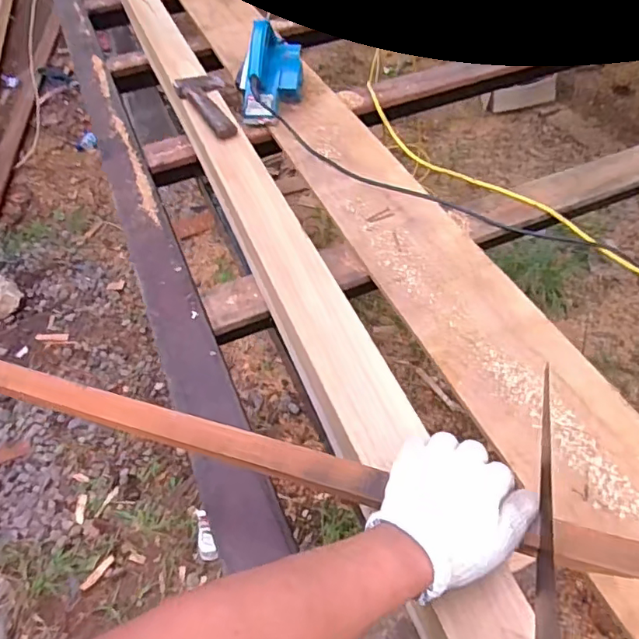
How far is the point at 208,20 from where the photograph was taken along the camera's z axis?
1.712 metres

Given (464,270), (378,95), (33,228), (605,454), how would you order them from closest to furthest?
(605,454), (464,270), (378,95), (33,228)

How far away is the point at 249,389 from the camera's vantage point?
5.698 ft

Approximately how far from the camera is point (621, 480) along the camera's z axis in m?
0.641

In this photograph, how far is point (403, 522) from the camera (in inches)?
17.08

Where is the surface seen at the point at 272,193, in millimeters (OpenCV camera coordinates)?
(-75, -201, 854)

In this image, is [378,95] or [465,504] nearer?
[465,504]

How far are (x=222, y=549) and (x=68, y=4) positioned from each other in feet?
7.157

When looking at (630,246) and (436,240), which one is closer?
(436,240)

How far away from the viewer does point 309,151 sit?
3.778 ft

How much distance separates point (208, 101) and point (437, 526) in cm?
93.0

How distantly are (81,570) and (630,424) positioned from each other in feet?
4.261

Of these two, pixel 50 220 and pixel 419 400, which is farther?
pixel 50 220

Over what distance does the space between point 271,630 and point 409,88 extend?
53.63 inches

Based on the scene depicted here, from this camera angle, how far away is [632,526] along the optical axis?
1.990 ft

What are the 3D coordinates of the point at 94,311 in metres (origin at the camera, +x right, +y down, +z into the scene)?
(-0.869, -0.032, 2.059)

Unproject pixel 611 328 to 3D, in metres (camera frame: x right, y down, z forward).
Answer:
(1.031, 0.032, 1.883)

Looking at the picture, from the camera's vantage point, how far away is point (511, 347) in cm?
77.8

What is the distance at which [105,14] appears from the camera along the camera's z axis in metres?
1.920

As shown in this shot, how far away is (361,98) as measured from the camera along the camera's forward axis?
1.321m

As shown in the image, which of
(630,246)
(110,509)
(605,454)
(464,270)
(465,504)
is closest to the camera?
(465,504)

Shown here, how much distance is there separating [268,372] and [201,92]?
0.947 meters

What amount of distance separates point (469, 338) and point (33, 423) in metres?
1.464
